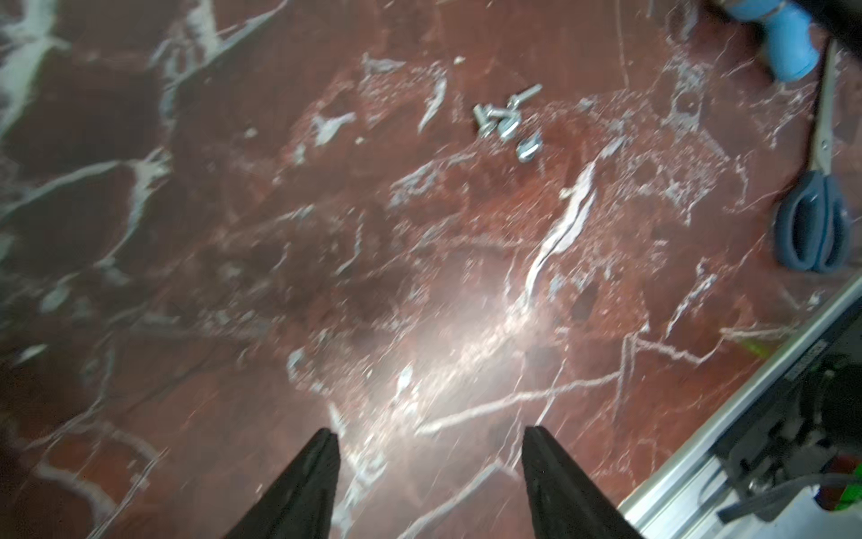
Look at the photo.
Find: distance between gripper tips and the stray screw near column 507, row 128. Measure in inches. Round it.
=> approx. 7 inches
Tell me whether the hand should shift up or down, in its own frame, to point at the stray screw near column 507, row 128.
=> up
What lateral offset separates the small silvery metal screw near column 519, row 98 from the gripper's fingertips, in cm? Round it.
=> right by 5 centimetres
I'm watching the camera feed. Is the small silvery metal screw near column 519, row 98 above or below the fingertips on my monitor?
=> above
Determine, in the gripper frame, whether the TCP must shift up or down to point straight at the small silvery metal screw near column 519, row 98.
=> up
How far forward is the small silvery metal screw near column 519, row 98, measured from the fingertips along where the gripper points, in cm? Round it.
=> approx. 14 centimetres
